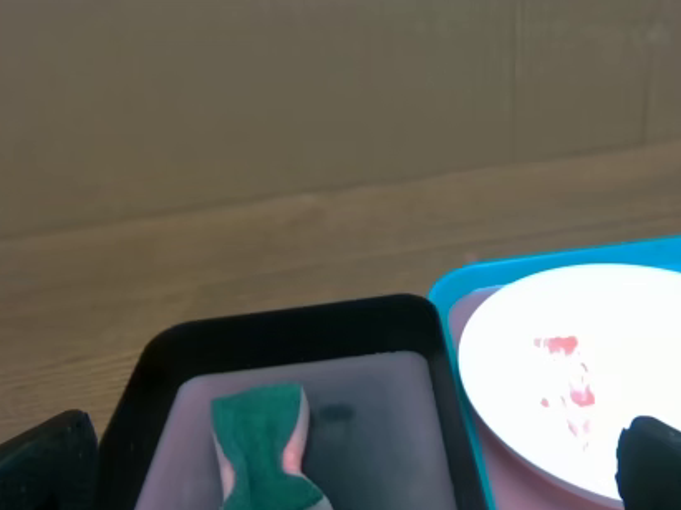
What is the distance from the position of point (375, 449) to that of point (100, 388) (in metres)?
0.210

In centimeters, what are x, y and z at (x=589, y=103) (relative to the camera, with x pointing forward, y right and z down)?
(57.4, 27.2, -16.6)

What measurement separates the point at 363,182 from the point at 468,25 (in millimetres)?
200

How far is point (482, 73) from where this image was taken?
56.1 cm

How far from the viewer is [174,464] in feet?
1.017

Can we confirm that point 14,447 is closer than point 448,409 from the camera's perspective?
Yes

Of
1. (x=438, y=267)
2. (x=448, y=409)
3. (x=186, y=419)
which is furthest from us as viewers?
(x=438, y=267)

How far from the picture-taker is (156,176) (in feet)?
2.043

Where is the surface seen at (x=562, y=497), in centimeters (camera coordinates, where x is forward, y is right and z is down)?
(25.3, 10.6, 11.6)

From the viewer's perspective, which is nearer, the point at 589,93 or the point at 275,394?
the point at 275,394

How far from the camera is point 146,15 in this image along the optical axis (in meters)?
0.540

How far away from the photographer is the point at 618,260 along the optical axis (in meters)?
0.395

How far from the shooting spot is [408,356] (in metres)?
0.352

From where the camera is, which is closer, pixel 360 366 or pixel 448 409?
pixel 448 409

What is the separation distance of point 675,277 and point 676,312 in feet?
0.081

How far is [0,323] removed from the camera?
0.487 m

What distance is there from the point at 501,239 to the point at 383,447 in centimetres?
24.1

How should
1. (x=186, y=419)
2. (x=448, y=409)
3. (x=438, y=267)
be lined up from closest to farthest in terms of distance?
1. (x=448, y=409)
2. (x=186, y=419)
3. (x=438, y=267)

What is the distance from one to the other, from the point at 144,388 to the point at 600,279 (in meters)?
0.304

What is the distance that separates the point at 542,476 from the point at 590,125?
454 millimetres

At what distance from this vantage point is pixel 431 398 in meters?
0.319

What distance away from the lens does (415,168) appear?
613mm

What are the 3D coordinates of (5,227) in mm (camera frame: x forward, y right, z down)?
(658, -403, -33)
